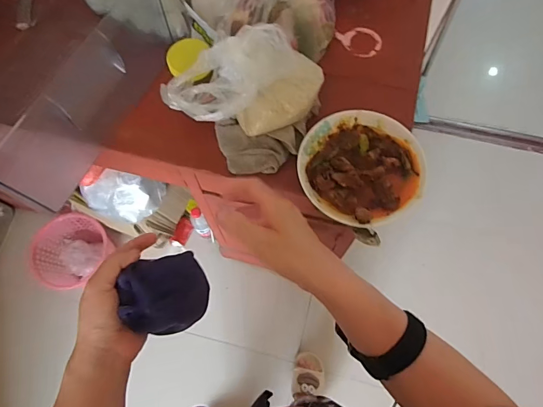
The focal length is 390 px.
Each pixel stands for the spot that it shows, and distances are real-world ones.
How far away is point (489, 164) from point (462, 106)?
38.0 centimetres

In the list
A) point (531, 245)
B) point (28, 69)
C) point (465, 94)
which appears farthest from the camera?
point (465, 94)

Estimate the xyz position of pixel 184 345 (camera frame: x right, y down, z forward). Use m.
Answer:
(-0.298, 0.487, 1.348)

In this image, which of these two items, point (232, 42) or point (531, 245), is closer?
point (232, 42)

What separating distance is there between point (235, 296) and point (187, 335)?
0.21m

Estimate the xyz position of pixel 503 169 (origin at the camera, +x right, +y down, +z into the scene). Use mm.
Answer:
(1105, -162, 1871)

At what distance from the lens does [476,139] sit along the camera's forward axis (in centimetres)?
181.9

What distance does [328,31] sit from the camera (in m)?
0.74

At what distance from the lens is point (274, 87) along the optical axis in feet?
2.02

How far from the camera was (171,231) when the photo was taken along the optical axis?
1.28 m

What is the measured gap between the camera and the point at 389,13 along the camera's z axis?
0.81 meters

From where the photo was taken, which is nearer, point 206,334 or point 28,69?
point 28,69

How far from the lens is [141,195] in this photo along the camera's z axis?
3.588ft

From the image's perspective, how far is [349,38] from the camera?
0.77 m

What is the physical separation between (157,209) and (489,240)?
1.59m

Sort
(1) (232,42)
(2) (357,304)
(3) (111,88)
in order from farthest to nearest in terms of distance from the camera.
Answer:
1. (3) (111,88)
2. (1) (232,42)
3. (2) (357,304)

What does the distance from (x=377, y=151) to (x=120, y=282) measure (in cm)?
43.2

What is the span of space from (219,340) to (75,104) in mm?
1009

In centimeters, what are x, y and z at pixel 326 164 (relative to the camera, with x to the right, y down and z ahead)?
(9.1, -6.4, 64.5)

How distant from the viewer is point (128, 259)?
397 millimetres

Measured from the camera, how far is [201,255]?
1.40 meters

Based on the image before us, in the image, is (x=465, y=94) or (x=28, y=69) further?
(x=465, y=94)

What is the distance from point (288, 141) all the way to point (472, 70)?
1.85 meters
